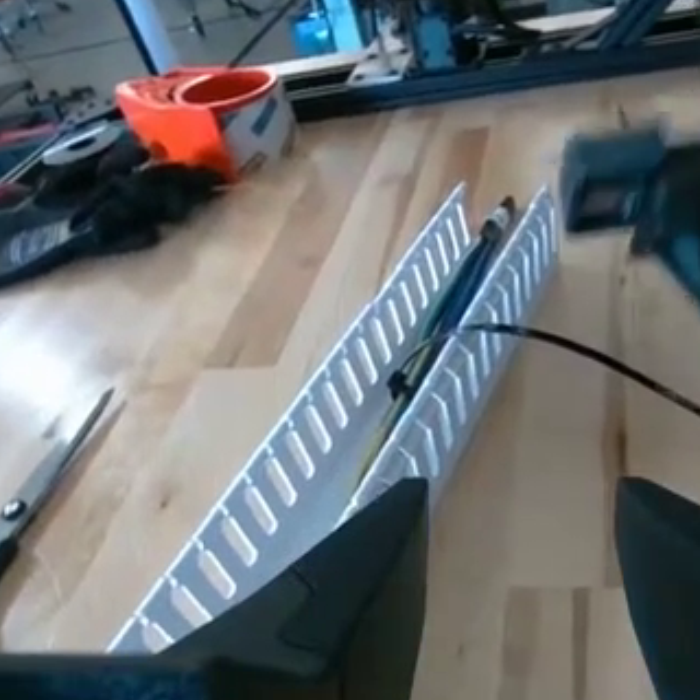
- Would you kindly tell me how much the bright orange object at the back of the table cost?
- I'm sorry, but the photo doesn't show what the orange object cost, so I can't tell.
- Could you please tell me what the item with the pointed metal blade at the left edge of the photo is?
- A pair of scissors
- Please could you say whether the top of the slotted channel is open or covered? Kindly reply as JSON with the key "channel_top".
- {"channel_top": "open"}
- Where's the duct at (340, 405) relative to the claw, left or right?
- Left.
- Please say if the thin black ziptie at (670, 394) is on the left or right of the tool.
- Right.
